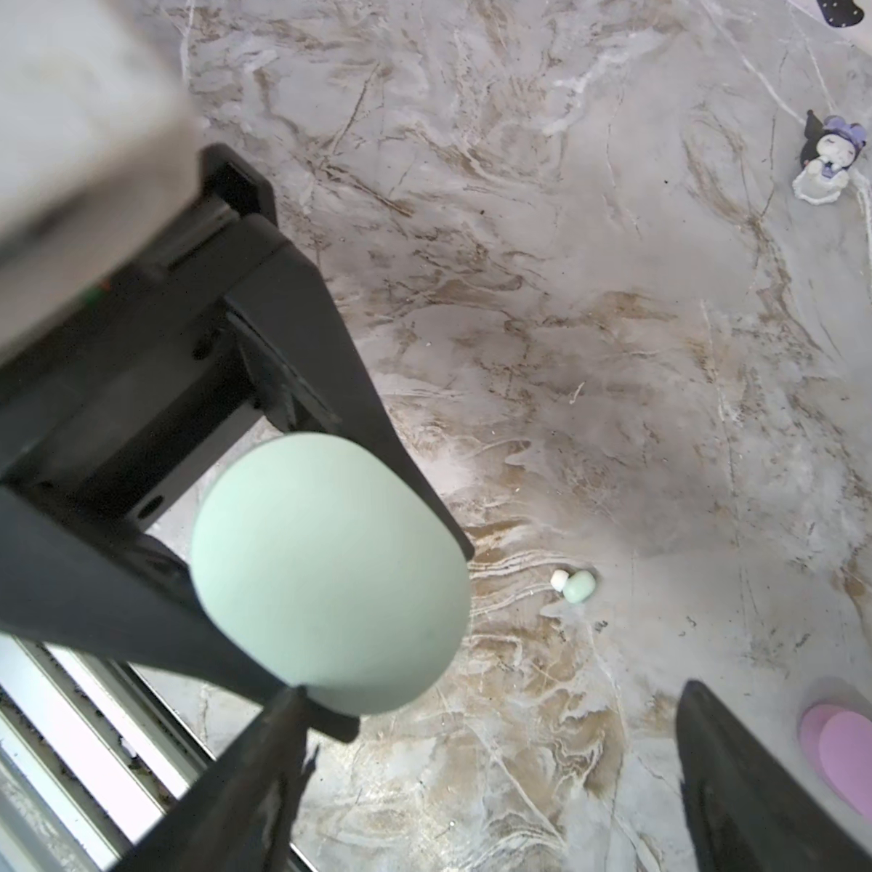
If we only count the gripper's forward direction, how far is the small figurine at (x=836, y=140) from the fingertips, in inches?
13.8 in

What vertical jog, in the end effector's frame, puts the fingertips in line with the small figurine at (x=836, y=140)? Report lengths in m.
Up by 0.106 m

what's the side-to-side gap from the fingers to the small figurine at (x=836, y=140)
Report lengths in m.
Right by 0.259 m

